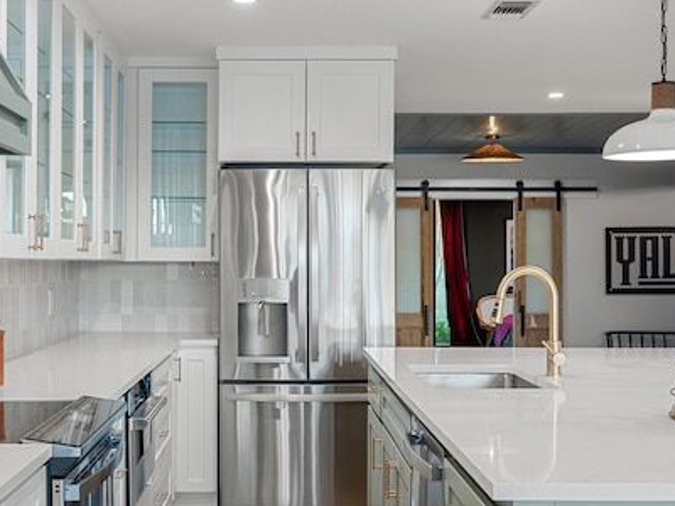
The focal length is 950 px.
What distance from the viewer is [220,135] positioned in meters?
4.91

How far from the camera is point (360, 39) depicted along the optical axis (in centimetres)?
474

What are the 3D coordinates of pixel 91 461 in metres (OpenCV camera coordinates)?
(-0.64, 0.54, 2.47)

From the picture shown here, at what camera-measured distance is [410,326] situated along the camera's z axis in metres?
9.73

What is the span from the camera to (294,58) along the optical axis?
16.1 ft

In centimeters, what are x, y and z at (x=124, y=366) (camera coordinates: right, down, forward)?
(-83, 44, 369)

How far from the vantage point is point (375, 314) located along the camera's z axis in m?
4.94

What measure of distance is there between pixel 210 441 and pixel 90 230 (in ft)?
4.71

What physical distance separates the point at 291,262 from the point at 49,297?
3.98ft

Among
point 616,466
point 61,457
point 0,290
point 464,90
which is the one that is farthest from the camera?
point 464,90

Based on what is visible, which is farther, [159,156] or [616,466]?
[159,156]

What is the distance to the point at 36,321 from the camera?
14.4ft

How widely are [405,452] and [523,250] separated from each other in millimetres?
7260

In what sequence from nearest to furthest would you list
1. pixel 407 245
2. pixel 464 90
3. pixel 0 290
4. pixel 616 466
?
pixel 616 466
pixel 0 290
pixel 464 90
pixel 407 245

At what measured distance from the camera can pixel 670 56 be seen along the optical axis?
16.6ft

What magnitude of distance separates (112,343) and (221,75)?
149 cm

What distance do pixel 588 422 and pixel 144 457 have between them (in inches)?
74.9

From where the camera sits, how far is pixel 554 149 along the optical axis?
9817 millimetres

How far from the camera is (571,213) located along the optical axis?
9.84m

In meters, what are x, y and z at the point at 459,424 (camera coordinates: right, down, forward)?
(0.30, 0.42, 2.32)

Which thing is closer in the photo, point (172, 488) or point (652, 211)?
point (172, 488)

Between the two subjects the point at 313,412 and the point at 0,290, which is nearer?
the point at 0,290

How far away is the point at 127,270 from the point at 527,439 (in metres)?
3.73
